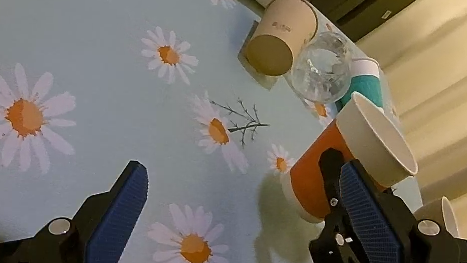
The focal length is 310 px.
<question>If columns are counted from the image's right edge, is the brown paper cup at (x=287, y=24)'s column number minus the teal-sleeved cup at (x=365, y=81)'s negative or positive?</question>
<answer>Positive</answer>
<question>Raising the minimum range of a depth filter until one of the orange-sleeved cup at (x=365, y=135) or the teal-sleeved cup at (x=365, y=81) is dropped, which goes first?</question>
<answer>The orange-sleeved cup</answer>
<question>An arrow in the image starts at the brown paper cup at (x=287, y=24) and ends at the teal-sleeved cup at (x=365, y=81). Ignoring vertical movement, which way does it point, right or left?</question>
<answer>Right</answer>
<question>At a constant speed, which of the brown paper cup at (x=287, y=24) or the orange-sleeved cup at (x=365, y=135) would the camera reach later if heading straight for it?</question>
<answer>The brown paper cup</answer>
